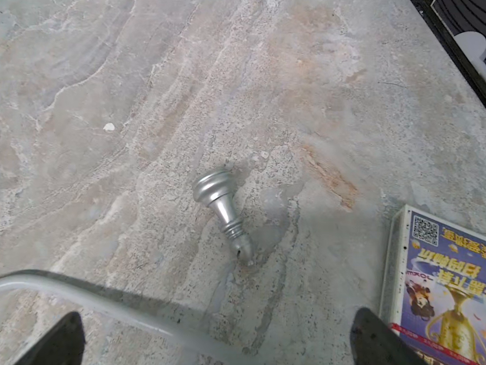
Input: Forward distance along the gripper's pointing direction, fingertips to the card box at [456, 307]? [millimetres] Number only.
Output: 49
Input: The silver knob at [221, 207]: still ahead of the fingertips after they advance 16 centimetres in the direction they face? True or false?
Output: False
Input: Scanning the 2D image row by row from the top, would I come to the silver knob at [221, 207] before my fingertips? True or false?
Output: True
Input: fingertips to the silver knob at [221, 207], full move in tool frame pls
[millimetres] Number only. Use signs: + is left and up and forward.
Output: [-6, -28, 96]
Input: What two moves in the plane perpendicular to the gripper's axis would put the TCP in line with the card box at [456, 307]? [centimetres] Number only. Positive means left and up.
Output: [-13.0, -5.4]
